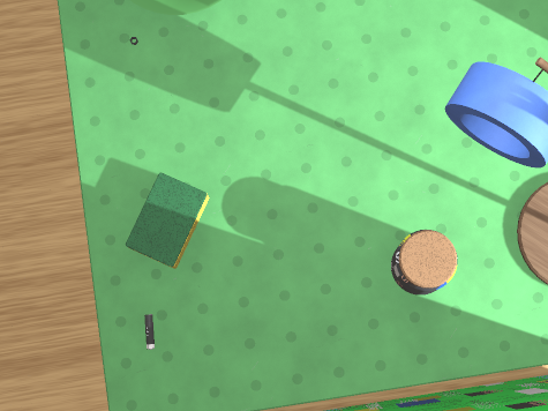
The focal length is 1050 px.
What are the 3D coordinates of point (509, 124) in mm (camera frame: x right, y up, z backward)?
(213, 73, -943)

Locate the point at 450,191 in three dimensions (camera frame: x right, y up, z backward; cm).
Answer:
(23.2, 1.9, -137.5)

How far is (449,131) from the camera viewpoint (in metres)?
1.39

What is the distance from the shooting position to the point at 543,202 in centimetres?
135.4

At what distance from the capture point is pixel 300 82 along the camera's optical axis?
1.40 metres

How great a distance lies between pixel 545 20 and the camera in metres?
1.40

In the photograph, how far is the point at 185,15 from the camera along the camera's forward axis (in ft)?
4.67

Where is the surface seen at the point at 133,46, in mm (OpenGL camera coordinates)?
(-190, 214, -1421)

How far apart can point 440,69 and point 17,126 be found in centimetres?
98.9

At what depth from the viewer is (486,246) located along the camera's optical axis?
136.3 centimetres

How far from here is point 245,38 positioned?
1.42 metres

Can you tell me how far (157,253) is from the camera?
1.35m

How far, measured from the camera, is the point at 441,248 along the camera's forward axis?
1250mm
